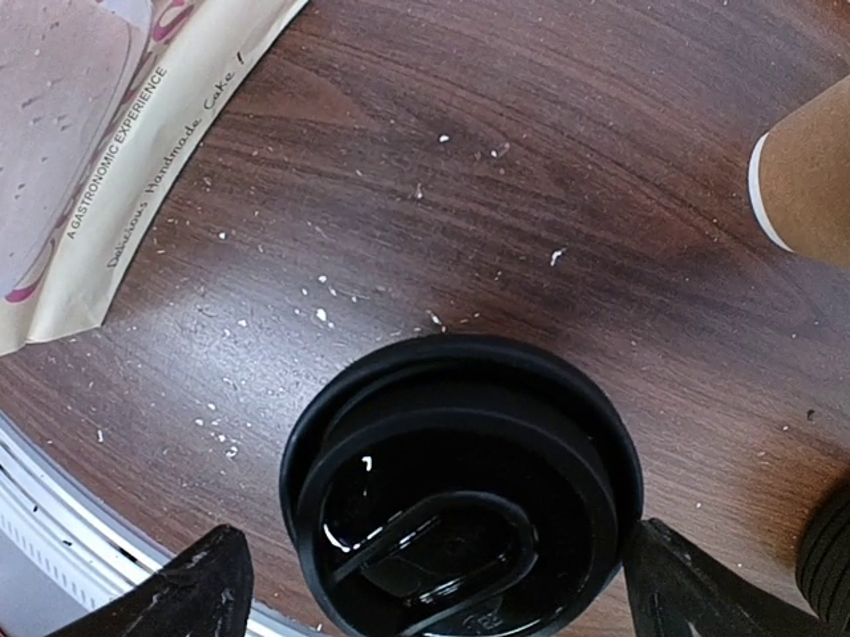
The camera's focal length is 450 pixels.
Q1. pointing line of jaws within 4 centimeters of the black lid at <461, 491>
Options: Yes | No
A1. Yes

